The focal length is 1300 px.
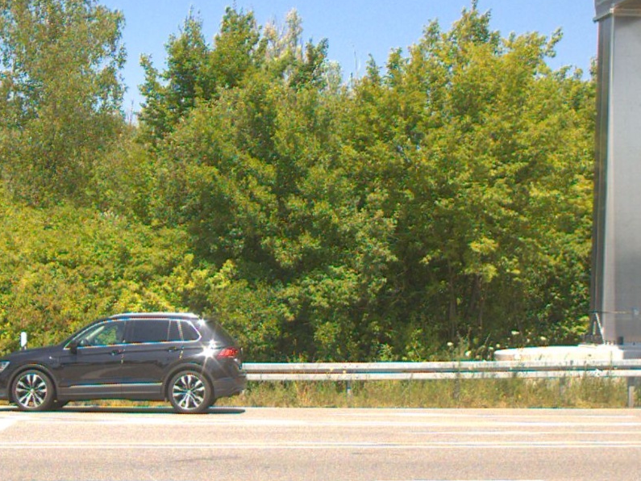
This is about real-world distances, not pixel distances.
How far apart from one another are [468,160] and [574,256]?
695 centimetres

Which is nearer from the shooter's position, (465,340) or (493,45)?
(465,340)

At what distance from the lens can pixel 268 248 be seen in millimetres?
26718

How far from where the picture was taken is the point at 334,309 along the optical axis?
27372 millimetres

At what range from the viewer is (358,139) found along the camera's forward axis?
28581 millimetres

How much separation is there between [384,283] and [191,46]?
7806 millimetres

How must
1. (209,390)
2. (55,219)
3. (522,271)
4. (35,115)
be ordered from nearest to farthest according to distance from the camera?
(209,390), (522,271), (55,219), (35,115)

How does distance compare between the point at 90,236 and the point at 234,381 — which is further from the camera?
the point at 90,236

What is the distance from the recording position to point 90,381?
71.7 ft

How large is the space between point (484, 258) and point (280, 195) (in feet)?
17.2

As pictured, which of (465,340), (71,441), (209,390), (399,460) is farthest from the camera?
(465,340)

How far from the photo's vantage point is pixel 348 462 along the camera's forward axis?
12.8 m

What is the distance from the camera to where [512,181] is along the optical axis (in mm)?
28026

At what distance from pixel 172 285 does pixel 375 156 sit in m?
4.94

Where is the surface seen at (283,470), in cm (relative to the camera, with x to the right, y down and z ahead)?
(-34, 201, 1202)

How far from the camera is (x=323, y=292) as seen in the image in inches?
1148

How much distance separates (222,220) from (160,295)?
79.2 inches

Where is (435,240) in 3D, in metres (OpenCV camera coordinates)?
(2.37, -0.01, 27.59)

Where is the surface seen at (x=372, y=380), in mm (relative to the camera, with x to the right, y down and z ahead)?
(1073, 2770, 27372)

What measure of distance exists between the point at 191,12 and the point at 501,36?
734 cm

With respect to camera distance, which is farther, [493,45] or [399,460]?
[493,45]

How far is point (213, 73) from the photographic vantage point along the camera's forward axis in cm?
3165

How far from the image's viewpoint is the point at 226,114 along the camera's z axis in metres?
27.9
